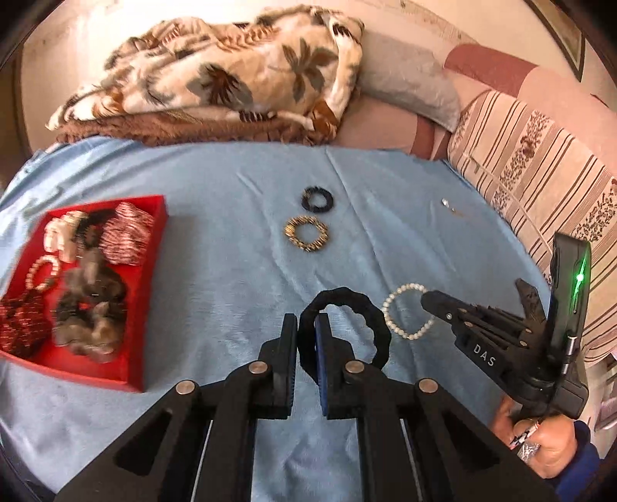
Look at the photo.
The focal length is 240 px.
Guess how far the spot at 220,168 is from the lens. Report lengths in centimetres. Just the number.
38.2

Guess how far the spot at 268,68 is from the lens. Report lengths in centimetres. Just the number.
36.9

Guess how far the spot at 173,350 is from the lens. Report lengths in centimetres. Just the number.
17.6

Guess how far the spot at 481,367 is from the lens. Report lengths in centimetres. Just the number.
10.6

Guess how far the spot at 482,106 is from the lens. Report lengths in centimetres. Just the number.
44.1

